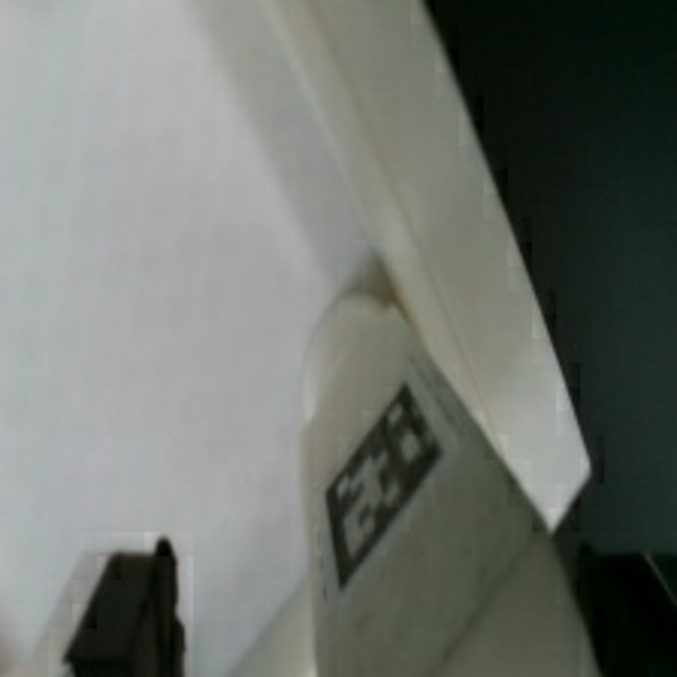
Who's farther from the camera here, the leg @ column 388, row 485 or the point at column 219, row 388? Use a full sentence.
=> Comparing the leg @ column 388, row 485 with the point at column 219, row 388, the object at greater depth is the point at column 219, row 388.
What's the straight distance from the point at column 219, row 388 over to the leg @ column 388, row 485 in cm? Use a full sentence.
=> The leg @ column 388, row 485 lies at a distance from the point at column 219, row 388 of about 7.0 cm.
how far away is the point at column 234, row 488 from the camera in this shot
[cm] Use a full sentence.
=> The image puts the point at column 234, row 488 at a depth of 14.4 cm.
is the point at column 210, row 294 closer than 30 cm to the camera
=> Yep.
